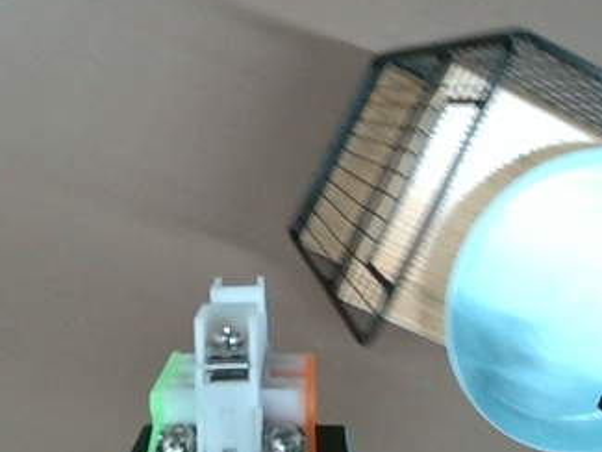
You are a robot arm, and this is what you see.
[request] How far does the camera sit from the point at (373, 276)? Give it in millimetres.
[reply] 403
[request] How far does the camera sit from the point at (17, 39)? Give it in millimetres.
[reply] 516
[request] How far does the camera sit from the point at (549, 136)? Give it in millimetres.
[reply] 419
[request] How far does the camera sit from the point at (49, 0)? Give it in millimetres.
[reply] 514
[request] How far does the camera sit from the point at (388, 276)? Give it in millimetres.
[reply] 407
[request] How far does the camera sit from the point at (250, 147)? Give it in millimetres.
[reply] 552
